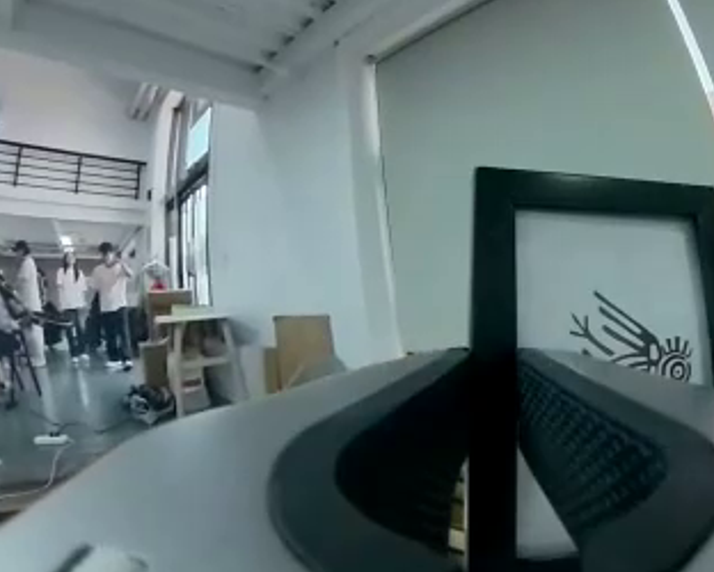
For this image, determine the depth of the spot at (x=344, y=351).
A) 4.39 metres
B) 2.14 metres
B
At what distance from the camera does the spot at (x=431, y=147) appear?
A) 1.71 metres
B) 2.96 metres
A
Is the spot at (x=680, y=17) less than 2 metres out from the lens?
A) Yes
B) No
A
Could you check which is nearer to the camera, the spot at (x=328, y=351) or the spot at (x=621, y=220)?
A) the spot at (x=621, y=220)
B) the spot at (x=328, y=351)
A
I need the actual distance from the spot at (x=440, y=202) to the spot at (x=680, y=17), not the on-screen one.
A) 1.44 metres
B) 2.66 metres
A
